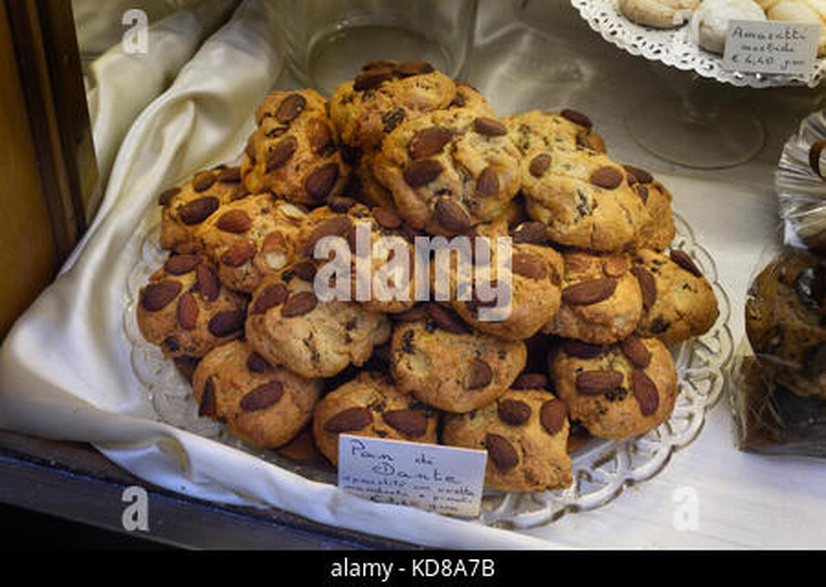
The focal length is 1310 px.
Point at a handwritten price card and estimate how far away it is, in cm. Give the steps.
Location: (412, 474)
Endpoints: (338, 461), (483, 485)
Size in the image = √((483 − 338)² + (485 − 461)²) = 147 px
Actual size ≈ 8.2 cm
Depth = focal length × actual size ÷ size in the image = 1310 × 8.2 ÷ 147 = 73.1 cm
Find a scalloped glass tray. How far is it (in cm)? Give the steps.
Location: (498, 507)
Endpoints: (140, 380), (702, 424)
Size in the image = √((702 − 140)² + (424 − 380)²) = 564 px
Actual size ≈ 33.9 cm
Depth = focal length × actual size ÷ size in the image = 1310 × 33.9 ÷ 564 = 78.7 cm
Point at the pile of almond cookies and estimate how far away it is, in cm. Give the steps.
Location: (408, 342)
Endpoints: (166, 248), (716, 309)
Size in the image = √((716 − 166)² + (309 − 248)²) = 553 px
Actual size ≈ 32.2 cm
Depth = focal length × actual size ÷ size in the image = 1310 × 32.2 ÷ 553 = 76.3 cm
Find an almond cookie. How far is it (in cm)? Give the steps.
Location: (450, 171)
Endpoints: (373, 171), (520, 171)
Size in the image = 520 − 373 = 147 px
Actual size ≈ 8.3 cm
Depth = focal length × actual size ÷ size in the image = 1310 × 8.3 ÷ 147 = 74.0 cm
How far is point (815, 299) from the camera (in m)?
0.757
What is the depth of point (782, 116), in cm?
105.1
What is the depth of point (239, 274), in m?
0.780
